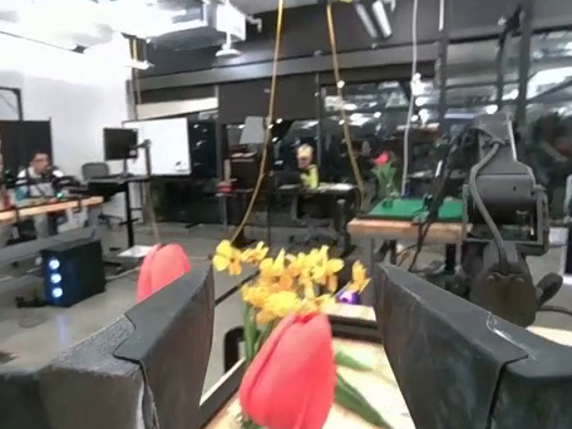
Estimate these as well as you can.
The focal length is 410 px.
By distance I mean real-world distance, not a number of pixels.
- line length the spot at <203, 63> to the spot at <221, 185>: 6.2 ft
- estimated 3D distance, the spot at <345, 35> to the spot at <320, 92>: 2.3 ft
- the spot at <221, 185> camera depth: 15.6 ft
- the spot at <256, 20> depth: 17.1 ft
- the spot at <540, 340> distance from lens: 0.2 ft
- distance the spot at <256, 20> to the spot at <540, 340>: 18.8 ft
